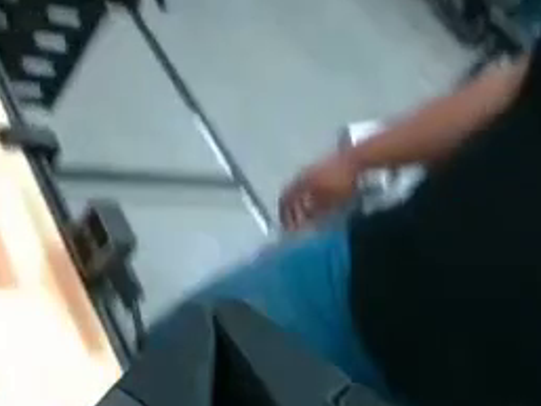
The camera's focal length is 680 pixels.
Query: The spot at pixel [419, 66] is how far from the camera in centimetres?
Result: The camera is separated from the spot at pixel [419, 66] by 520 centimetres.
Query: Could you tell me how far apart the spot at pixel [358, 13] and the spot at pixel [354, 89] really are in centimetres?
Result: The estimated distance from the spot at pixel [354, 89] to the spot at pixel [358, 13] is 137 centimetres.
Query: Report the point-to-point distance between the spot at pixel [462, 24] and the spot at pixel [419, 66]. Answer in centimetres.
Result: Measured point to point, the spot at pixel [462, 24] and the spot at pixel [419, 66] are 82 centimetres apart.
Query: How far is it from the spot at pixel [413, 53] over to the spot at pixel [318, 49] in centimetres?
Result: The distance from the spot at pixel [413, 53] to the spot at pixel [318, 49] is 133 centimetres.
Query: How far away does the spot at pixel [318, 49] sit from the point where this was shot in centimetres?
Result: The depth of the spot at pixel [318, 49] is 421 centimetres.
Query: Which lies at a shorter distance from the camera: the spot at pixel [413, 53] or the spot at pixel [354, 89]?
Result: Between the spot at pixel [413, 53] and the spot at pixel [354, 89], the one that comes first in depth is the spot at pixel [354, 89].
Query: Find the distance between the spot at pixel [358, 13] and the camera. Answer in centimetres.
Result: The scene depth at the spot at pixel [358, 13] is 524 centimetres.
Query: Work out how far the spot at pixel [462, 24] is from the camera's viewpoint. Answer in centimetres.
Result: The z-distance from the camera to the spot at pixel [462, 24] is 574 centimetres.
